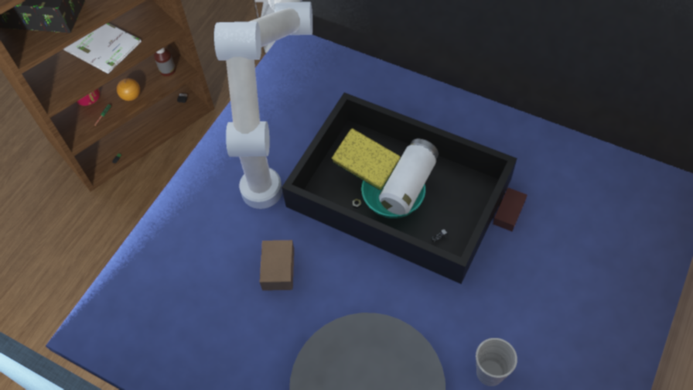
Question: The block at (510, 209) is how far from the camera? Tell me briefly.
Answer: 1.41 m.

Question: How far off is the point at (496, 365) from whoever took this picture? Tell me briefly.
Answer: The camera is 1.27 m from the point at (496, 365).

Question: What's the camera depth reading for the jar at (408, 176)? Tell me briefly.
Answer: I'd say 1.36 m.

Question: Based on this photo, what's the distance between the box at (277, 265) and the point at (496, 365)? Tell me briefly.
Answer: They're about 0.43 m apart.

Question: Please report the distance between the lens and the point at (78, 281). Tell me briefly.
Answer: Somewhere near 2.33 m.

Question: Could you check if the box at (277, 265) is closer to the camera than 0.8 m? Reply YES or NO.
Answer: NO.

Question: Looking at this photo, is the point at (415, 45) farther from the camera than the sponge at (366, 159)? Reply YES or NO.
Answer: YES.

